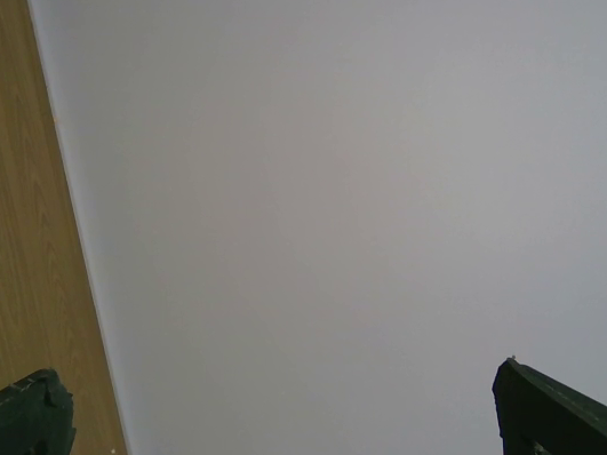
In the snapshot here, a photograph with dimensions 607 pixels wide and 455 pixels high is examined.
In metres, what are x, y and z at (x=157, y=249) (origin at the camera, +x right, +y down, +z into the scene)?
(-0.184, 0.028, 0.553)

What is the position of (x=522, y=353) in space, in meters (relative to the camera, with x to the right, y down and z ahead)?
(0.256, 0.148, 0.529)

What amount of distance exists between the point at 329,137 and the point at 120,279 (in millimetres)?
317

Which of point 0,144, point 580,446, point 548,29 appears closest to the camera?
point 580,446

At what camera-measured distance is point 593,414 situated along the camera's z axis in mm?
69

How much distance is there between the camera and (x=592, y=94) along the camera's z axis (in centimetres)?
49.3

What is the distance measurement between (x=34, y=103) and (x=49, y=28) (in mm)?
114

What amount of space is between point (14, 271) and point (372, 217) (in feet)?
1.244

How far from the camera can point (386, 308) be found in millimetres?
539

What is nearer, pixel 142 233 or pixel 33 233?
pixel 33 233

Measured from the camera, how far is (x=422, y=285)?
532mm

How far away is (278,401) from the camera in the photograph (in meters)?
0.561

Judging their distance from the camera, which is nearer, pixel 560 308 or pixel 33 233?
pixel 33 233

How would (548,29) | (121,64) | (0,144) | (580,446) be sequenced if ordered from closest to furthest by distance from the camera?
(580,446) < (0,144) < (548,29) < (121,64)

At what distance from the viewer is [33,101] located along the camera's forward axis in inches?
19.22

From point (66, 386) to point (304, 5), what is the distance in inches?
19.46

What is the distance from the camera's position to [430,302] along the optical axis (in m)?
0.533

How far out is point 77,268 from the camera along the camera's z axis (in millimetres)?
513

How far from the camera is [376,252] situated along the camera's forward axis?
0.533m

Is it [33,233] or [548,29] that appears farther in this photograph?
[548,29]

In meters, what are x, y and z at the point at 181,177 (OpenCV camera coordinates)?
(-0.150, -0.061, 0.543)

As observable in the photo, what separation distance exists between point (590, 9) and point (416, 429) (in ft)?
1.665

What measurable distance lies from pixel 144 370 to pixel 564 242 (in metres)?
0.530
